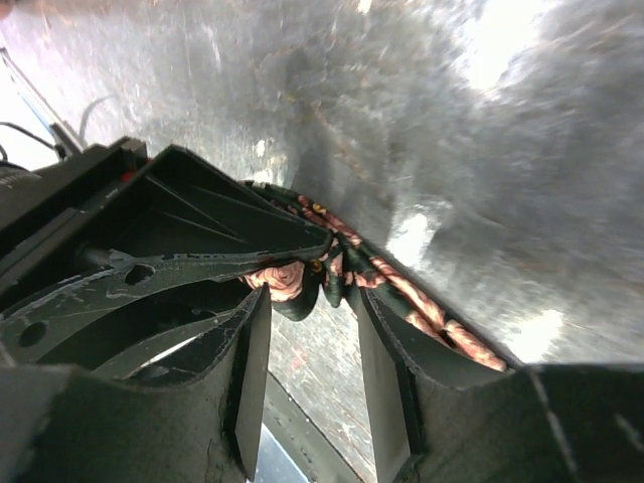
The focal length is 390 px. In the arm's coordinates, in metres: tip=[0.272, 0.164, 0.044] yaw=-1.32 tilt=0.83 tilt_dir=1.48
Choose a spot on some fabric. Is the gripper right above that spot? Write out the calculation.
Fabric: at (349, 267)
Where the gripper would land: (369, 260)
Gap right in the image ≈ -0.009 m
Gap up in the image ≈ -0.008 m
Image right, in the arm's axes = (cos(yaw), sin(yaw)) = (cos(-1.32), sin(-1.32)) = (0.248, -0.969)
Image up, in the arm's axes = (-sin(yaw), cos(yaw)) = (0.969, 0.248)
Move = gap right · image right + gap up · image up = -0.009 · (0.248, -0.969) + (-0.008) · (0.969, 0.248) = (-0.010, 0.007) m
Goal = tip + move = (0.272, 0.164) + (-0.010, 0.007) = (0.262, 0.171) m
Distance to move = √((-0.010)² + 0.007²) = 0.012 m
Lined up (within 0.02 m)? 0.012 < 0.02, so yes
